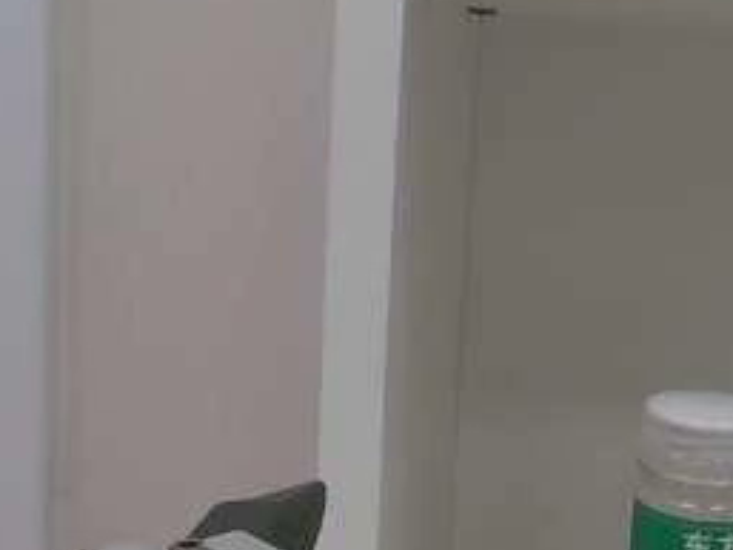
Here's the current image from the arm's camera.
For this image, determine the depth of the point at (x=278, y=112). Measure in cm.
55.7cm.
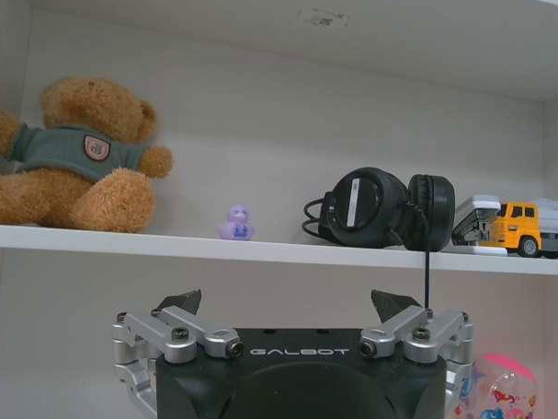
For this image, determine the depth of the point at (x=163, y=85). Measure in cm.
57.3cm.
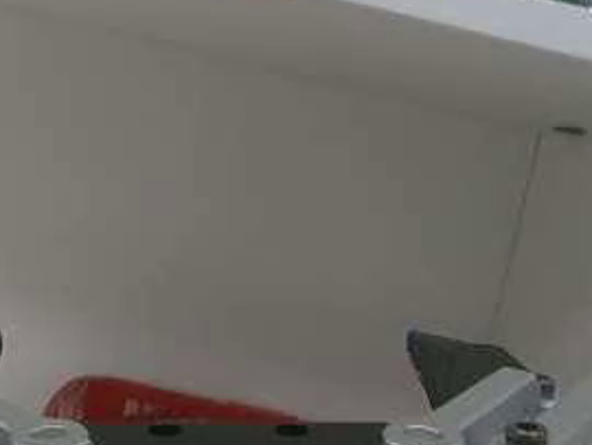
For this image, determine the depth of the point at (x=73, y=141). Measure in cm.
52.6cm.
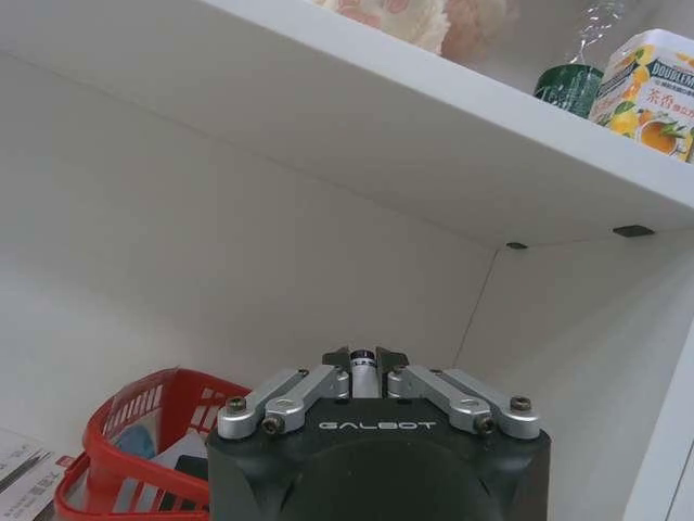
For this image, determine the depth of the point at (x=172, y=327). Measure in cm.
40.1cm.
